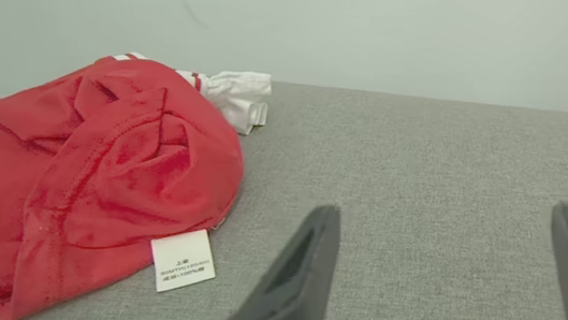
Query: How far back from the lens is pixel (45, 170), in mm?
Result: 303 mm
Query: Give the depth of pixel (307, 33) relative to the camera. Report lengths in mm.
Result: 657 mm
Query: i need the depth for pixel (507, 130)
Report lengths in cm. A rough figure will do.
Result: 39 cm
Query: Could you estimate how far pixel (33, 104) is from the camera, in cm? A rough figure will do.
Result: 32 cm
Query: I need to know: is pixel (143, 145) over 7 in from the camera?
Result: yes
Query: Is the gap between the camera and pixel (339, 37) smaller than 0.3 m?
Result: no
